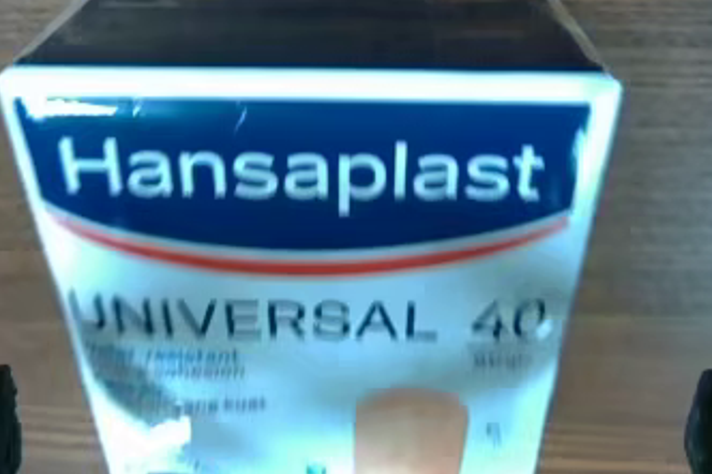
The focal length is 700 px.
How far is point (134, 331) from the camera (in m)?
0.11
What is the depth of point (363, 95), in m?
0.09
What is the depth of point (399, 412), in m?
0.12
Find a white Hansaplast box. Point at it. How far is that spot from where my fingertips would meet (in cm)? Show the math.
Where the fingertips would meet: at (349, 404), depth ≈ 9.5 cm
White Hansaplast box: at (309, 157), depth ≈ 9.1 cm
Forward = object depth - fingertip depth = 9.1 - 9.5 = -0.4 cm
Right of the fingertips ≈ -0.5 cm
Down from the fingertips ≈ -3.4 cm
Total distance = √(forward² + right² + down²) = √((-0.4)² + (-0.5)² + (-3.4)²) = 3.5 cm
